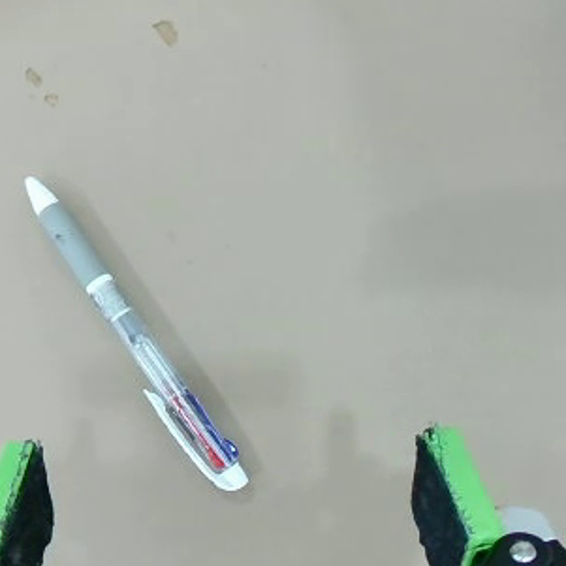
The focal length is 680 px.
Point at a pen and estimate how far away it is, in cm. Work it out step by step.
Pixel: (215, 454)
Edges: (26, 191), (237, 487)
Size in pixels = sqrt((237 - 26)^2 + (487 - 191)^2) = 364 px
Physical size: about 13.6 cm
Distance = focal length * physical size / size in pixels = 680 * 13.6 / 364 = 25.4 cm
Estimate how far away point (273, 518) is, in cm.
23.7
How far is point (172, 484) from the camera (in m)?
0.243
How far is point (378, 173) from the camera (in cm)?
24.5
